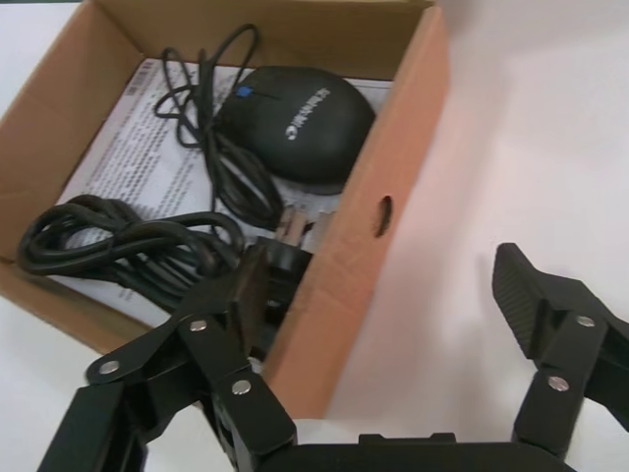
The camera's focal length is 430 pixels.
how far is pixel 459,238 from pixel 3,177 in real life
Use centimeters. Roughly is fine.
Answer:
28 cm
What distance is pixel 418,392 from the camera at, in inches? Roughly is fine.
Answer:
7 in
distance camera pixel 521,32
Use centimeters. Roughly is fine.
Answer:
21 cm
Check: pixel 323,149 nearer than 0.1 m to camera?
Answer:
No
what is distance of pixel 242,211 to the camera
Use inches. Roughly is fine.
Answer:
9 in
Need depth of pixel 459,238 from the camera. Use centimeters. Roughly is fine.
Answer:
19 cm
